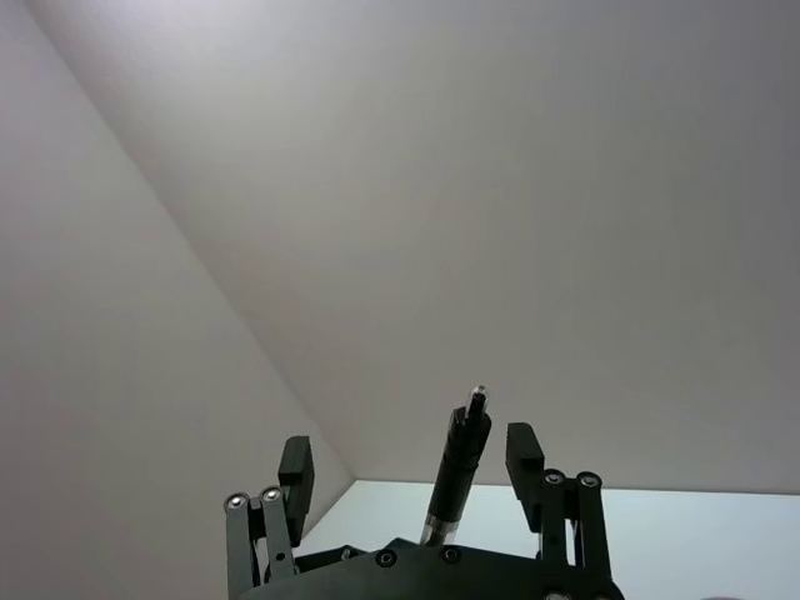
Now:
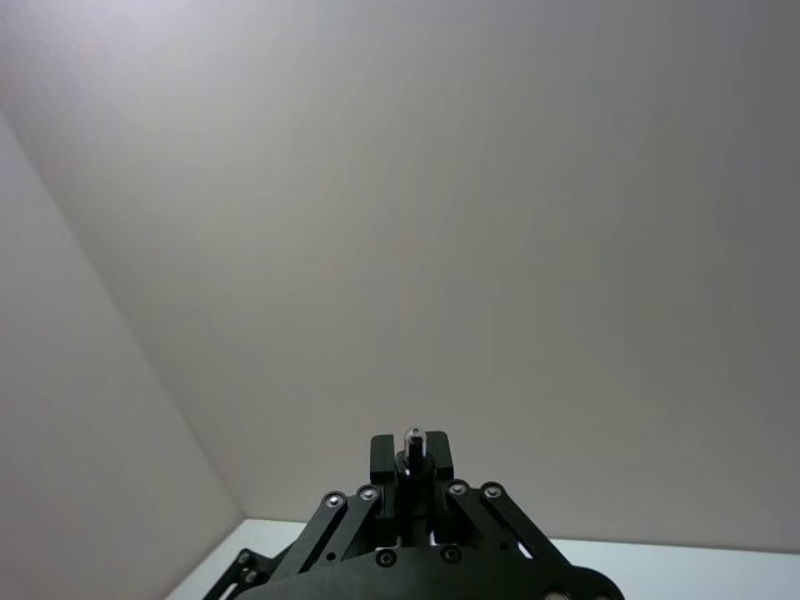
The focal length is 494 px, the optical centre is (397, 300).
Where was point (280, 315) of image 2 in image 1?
[364, 287]
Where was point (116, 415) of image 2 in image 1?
[230, 392]
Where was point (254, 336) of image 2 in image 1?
[342, 310]
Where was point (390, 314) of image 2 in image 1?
[469, 274]
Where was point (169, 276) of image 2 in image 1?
[261, 261]
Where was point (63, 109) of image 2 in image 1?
[154, 119]
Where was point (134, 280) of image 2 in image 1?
[231, 269]
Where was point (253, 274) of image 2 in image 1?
[334, 250]
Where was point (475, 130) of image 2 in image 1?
[536, 73]
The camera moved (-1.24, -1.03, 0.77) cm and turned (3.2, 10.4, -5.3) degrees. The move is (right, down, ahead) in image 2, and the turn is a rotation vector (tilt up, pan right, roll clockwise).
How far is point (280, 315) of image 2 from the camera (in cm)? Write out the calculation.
In image 1: (364, 287)
Lens distortion: small
Without the rotation = (364, 287) rotated by (-3.2, -10.4, 5.3) degrees = (272, 307)
Parallax in x = 272 - 280 = -8 px, too small to triangulate
Estimated depth ≈ 63.1 cm
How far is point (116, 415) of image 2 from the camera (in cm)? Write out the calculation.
In image 1: (230, 392)
Lens distortion: small
Without the rotation = (230, 392) rotated by (-3.2, -10.4, 5.3) degrees = (109, 408)
Parallax in x = 109 - 116 = -7 px, too small to triangulate
Estimated depth ≈ 72.9 cm
